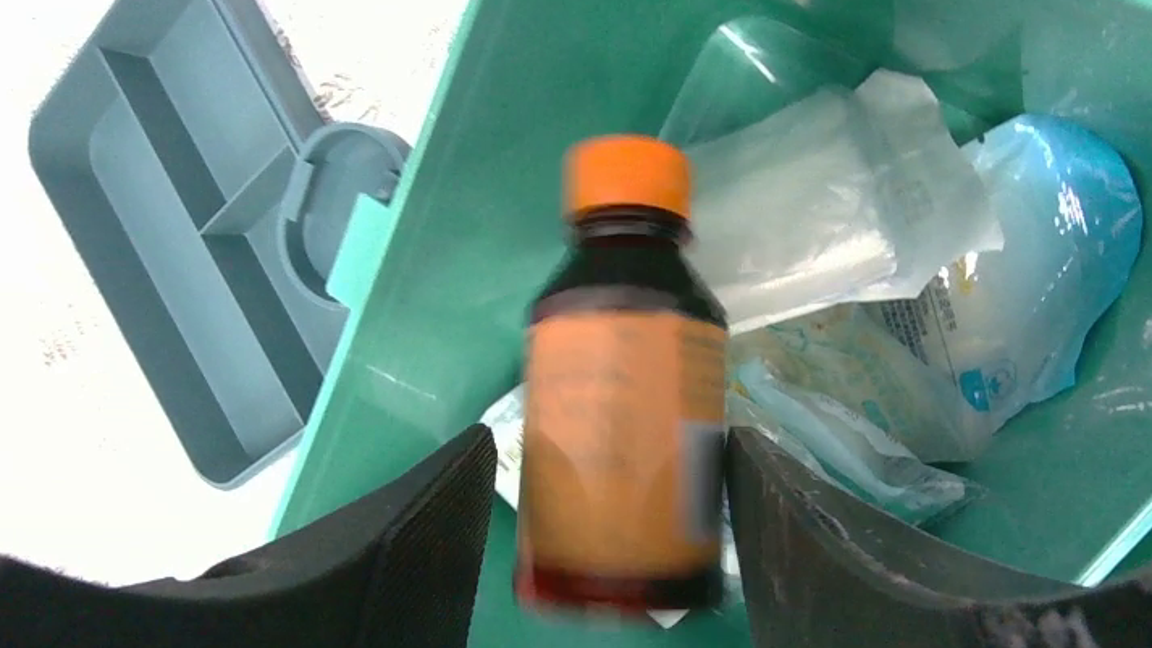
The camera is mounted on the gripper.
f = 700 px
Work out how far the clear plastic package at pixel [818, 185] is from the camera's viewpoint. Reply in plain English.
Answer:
The depth of the clear plastic package at pixel [818, 185] is 18.7cm.
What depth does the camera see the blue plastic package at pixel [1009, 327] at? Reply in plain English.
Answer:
The z-distance from the camera to the blue plastic package at pixel [1009, 327] is 19.7cm.
